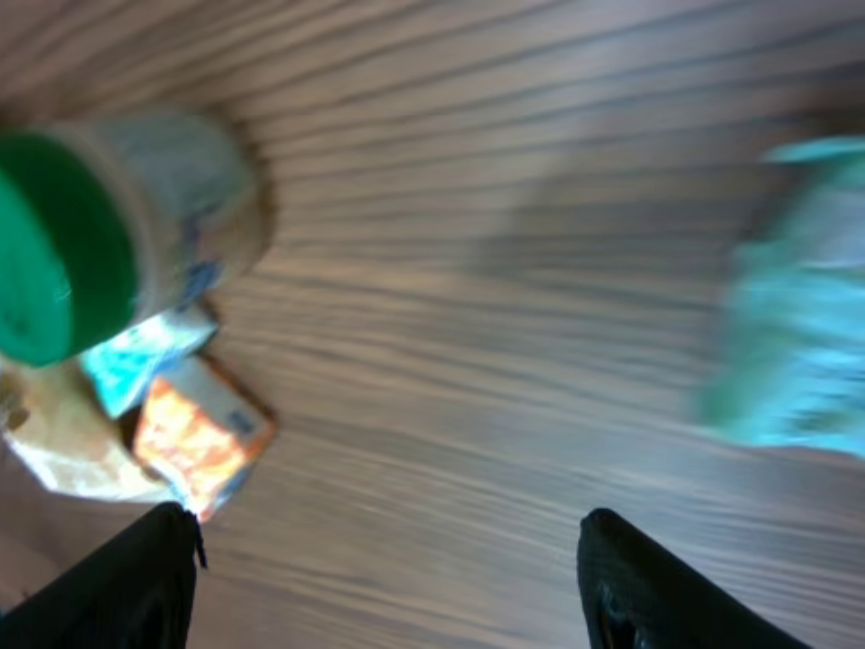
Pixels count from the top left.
Pulled directly away from the camera, would the jar lead the way ahead of the orange packet @ [208, 429]? Answer: no
If the gripper was sweeping rightward in the camera view to line up with the jar and stopped now, which describes its error, stopped short or overshot? Answer: overshot
If a ripple spread out evenly in all directions from the camera, which object would it pass second, the orange packet @ [208, 429] or the jar? Answer: the orange packet
Should someone who says the jar appears right of the gripper in the wrist camera view be corrected? Answer: yes
